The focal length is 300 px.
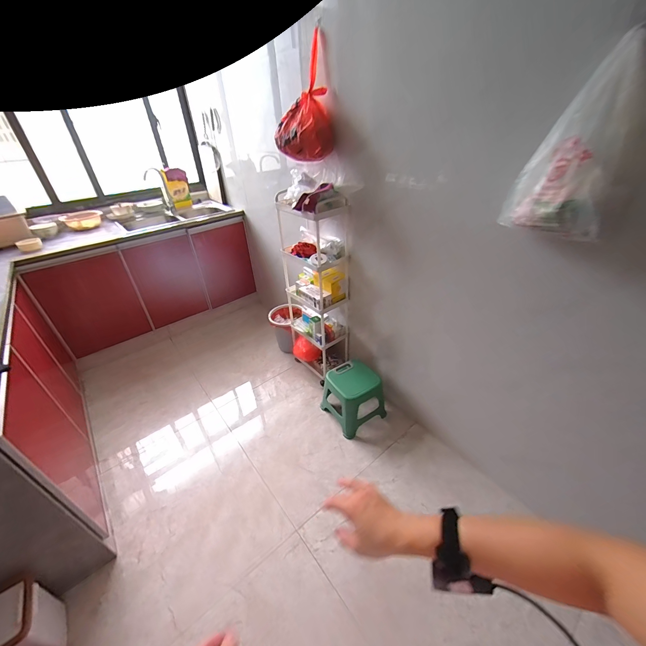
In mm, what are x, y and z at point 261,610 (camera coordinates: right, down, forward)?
(-210, 979, 1017)

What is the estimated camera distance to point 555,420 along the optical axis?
114.0 cm

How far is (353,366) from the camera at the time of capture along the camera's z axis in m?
1.60

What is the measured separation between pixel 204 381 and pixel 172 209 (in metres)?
1.37

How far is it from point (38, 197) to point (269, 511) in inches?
96.45

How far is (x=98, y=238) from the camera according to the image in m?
1.95

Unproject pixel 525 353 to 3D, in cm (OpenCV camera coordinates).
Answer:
(77.7, 11.6, 114.3)

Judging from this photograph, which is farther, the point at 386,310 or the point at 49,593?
the point at 386,310

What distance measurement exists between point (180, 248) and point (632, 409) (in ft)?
8.05

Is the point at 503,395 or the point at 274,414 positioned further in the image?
the point at 274,414

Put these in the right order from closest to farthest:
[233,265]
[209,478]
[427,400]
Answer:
[209,478] → [427,400] → [233,265]

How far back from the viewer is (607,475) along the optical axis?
3.505 feet

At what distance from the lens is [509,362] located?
3.910 ft

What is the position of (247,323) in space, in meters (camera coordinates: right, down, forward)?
(-0.599, 0.006, 2.358)

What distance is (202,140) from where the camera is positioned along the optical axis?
2355mm

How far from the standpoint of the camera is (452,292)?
1.29m

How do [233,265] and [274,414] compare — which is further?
[233,265]

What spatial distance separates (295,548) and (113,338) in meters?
2.01

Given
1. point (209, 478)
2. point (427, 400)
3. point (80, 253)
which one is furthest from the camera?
point (80, 253)

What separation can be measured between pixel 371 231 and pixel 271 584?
4.842ft

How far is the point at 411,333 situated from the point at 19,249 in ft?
6.97

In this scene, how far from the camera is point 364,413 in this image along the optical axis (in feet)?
5.63

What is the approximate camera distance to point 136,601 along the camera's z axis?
1.04m
